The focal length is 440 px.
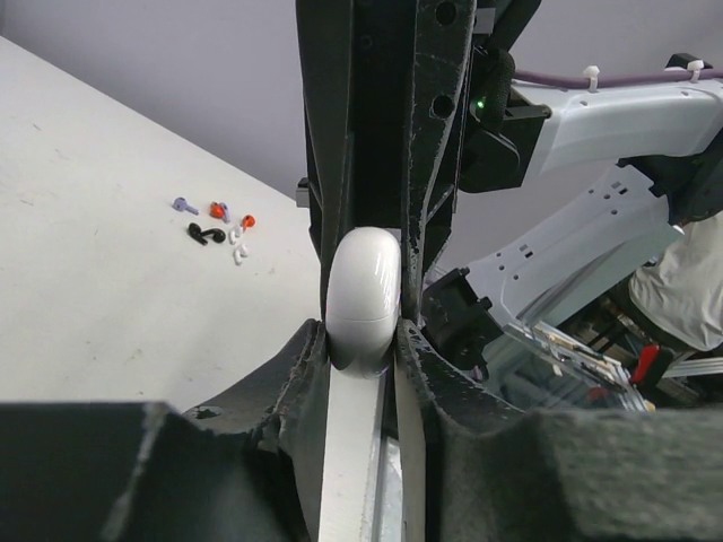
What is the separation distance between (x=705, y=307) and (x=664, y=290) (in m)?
0.128

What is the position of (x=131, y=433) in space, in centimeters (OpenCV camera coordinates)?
(-1.7, 1.2, 3.3)

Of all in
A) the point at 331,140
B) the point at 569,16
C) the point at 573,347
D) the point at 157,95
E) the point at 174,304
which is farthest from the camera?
the point at 573,347

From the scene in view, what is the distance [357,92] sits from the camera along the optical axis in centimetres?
16.9

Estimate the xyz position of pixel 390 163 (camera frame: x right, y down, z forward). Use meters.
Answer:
(0.012, -0.046, 0.181)

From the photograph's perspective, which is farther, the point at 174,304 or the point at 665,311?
the point at 665,311

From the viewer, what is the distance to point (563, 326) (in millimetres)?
1017

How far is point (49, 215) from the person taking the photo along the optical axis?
0.441 metres

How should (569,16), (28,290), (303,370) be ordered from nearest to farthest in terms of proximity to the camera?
(303,370) → (28,290) → (569,16)

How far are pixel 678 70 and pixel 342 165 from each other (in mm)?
355

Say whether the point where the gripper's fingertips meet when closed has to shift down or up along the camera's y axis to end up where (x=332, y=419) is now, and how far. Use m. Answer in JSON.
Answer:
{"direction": "down", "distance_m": 0.125}

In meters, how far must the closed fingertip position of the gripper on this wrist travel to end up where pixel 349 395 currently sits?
0.342

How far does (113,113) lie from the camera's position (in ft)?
2.087

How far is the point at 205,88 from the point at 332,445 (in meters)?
0.572

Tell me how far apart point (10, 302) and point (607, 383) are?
91.2 centimetres

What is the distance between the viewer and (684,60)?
372mm

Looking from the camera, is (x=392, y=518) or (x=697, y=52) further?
(x=697, y=52)

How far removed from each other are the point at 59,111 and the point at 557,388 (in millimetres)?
859

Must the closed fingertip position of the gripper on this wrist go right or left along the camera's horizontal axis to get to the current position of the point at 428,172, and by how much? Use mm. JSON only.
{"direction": "right", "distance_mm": 24}

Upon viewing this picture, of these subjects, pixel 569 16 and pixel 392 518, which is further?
pixel 569 16

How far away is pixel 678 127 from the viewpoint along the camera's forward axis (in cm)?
34.4

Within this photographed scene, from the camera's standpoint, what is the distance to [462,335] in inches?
17.96

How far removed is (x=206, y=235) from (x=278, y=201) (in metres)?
0.179

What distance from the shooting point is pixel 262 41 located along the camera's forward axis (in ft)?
2.124

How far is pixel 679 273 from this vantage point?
1540 millimetres

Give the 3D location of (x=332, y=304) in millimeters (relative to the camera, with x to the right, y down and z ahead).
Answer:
(-8, 8, 126)

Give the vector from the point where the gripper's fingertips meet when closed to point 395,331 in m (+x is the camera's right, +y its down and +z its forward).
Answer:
(0.010, -0.001, -0.018)
